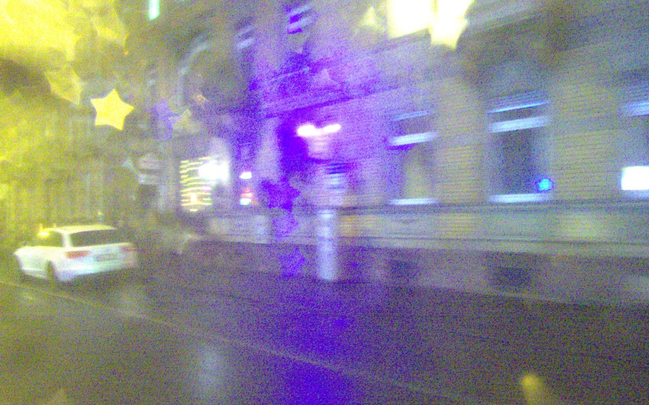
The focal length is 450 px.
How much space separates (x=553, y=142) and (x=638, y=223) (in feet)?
6.03

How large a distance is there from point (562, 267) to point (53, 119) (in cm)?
2561

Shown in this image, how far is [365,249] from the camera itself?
10.3 meters

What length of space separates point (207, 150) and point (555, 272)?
1088cm

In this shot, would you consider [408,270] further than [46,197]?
No

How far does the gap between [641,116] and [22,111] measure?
3125 cm

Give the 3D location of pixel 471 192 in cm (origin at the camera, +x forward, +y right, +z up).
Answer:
(885, 288, 20)

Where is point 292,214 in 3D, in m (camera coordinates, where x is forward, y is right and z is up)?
(11.84, -0.85, -0.31)

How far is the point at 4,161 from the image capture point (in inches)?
1179

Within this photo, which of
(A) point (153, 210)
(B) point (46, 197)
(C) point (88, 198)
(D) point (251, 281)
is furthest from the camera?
(B) point (46, 197)

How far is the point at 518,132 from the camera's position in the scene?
884cm

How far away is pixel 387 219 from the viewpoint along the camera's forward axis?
10056 mm

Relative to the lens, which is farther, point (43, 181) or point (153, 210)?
point (43, 181)

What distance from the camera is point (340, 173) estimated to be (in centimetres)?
1029

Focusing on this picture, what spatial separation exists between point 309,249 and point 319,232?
0.49 meters

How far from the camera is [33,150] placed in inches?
1040

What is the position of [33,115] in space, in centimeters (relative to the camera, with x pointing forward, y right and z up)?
(2618, -1717, 501)

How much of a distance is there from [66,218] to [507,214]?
71.1ft

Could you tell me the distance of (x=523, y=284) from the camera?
26.9 feet

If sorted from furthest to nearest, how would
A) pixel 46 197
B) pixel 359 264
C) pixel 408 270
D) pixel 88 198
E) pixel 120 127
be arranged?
pixel 46 197, pixel 88 198, pixel 120 127, pixel 359 264, pixel 408 270

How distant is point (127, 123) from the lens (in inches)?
678

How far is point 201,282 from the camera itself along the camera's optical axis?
11080mm

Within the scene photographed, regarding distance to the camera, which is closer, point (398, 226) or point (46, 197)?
point (398, 226)
